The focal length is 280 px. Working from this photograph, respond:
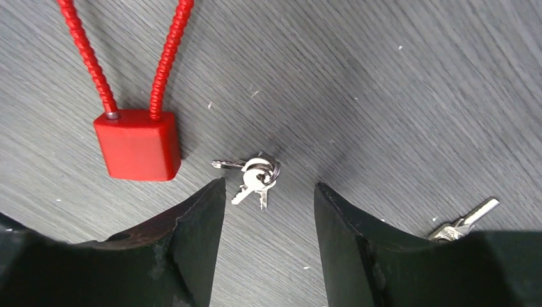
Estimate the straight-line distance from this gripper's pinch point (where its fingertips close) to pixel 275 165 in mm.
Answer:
12

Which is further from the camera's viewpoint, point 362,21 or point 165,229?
point 362,21

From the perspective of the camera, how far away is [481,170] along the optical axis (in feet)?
0.441

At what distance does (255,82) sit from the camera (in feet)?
0.403

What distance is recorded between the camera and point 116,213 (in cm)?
18.1

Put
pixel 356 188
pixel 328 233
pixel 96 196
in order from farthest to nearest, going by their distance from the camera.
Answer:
pixel 96 196 > pixel 356 188 > pixel 328 233

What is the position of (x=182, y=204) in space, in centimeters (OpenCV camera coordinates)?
(-3.4, 1.9, 10.5)

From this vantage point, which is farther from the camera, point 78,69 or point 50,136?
point 50,136

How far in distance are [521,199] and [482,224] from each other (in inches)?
0.88

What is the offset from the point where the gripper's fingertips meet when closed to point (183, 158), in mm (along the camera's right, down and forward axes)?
(-45, -15, 0)

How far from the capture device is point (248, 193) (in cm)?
15.7

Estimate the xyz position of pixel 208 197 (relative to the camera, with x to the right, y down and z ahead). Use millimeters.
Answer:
(-27, 18, 114)

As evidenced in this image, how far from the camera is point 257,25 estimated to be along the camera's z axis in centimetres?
11.0

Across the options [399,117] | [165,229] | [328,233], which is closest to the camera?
[165,229]

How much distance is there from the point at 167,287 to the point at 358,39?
10.7 cm

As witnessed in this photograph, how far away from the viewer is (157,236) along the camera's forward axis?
2.87 inches

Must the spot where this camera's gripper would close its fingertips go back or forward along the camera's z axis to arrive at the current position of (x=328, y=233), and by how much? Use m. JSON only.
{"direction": "back", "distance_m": 0.045}

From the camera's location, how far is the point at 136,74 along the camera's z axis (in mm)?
127

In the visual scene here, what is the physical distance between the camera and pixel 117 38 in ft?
0.389

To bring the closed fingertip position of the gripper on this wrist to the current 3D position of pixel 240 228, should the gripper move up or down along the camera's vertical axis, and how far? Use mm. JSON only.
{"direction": "down", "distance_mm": 30}

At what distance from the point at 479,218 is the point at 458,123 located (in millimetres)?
62

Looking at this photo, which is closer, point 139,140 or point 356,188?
point 139,140

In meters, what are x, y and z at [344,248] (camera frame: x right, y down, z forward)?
(0.021, 0.028, 0.083)

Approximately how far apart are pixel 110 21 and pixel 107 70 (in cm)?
2.2

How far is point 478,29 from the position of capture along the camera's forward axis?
103mm

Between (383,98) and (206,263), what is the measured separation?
0.101 m

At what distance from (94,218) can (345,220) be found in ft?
0.573
